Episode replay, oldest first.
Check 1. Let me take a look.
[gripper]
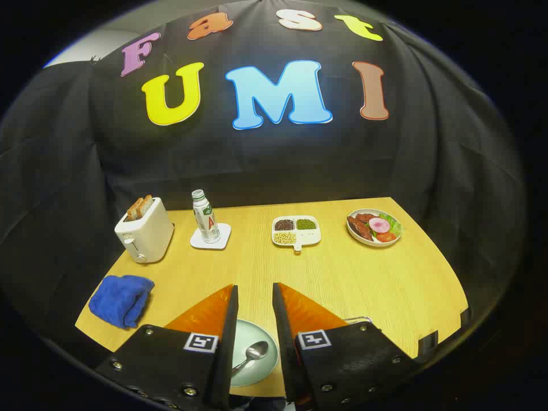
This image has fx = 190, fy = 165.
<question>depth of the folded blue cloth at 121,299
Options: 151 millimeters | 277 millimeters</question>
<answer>277 millimeters</answer>
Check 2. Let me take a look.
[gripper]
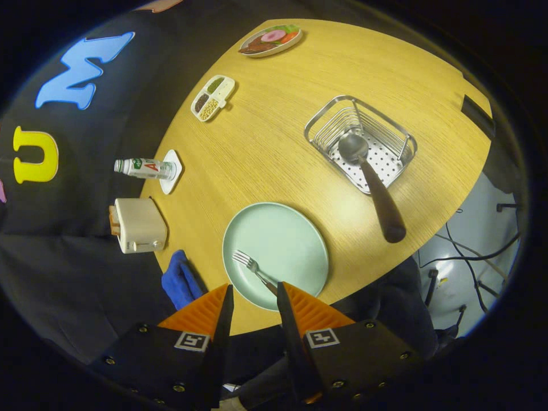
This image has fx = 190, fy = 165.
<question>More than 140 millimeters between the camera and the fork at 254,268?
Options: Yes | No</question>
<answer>Yes</answer>
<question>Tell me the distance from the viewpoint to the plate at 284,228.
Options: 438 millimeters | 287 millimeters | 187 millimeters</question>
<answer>287 millimeters</answer>
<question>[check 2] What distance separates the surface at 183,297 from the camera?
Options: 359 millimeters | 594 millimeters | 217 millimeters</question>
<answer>359 millimeters</answer>
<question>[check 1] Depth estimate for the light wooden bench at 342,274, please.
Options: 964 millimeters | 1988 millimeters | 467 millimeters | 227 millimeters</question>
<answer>467 millimeters</answer>
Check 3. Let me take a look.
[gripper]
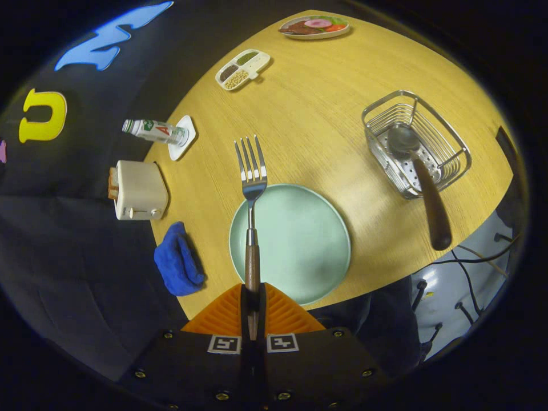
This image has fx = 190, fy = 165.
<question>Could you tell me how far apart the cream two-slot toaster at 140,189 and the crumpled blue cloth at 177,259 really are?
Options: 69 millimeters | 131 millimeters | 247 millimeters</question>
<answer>247 millimeters</answer>
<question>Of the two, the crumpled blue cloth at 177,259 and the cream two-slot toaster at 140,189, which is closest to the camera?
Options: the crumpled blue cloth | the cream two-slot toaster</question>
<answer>the crumpled blue cloth</answer>
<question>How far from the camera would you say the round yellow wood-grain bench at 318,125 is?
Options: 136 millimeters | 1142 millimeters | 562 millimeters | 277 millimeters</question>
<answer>277 millimeters</answer>
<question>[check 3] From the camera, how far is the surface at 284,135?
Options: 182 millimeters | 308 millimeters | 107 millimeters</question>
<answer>308 millimeters</answer>
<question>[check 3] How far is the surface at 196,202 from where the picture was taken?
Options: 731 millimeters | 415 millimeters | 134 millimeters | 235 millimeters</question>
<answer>415 millimeters</answer>
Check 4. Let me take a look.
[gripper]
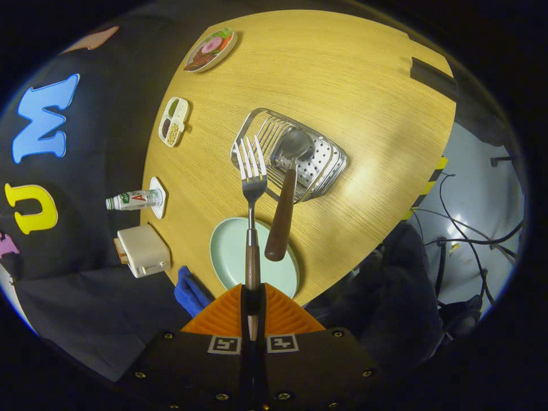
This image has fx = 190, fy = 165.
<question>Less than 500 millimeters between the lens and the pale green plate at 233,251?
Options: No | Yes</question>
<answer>Yes</answer>
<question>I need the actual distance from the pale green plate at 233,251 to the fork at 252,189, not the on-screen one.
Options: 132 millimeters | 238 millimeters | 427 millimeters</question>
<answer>238 millimeters</answer>
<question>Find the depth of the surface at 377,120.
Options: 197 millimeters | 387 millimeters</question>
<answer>197 millimeters</answer>
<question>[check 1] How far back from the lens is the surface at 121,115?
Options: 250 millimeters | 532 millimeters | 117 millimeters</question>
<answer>532 millimeters</answer>
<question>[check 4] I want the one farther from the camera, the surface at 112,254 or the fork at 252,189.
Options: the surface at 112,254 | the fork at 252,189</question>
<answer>the surface at 112,254</answer>
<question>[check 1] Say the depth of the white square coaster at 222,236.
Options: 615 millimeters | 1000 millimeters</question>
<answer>615 millimeters</answer>
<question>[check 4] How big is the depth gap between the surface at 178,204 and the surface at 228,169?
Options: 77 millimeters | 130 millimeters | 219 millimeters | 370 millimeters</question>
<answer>130 millimeters</answer>
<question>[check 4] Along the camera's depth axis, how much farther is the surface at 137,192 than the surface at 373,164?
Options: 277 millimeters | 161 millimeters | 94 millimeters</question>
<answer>277 millimeters</answer>
